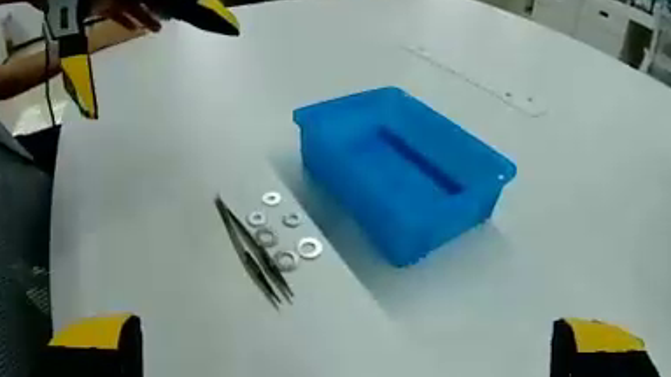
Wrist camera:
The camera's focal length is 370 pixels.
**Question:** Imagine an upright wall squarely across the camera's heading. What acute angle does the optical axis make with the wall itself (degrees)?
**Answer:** 49°

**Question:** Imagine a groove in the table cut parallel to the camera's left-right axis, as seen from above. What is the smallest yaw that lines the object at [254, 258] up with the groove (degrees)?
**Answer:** 54°

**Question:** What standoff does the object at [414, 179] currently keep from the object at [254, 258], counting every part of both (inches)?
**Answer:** 3 inches

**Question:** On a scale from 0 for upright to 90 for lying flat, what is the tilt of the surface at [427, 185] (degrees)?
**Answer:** 89°

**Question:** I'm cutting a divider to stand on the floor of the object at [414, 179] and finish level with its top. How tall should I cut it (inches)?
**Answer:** 2 inches

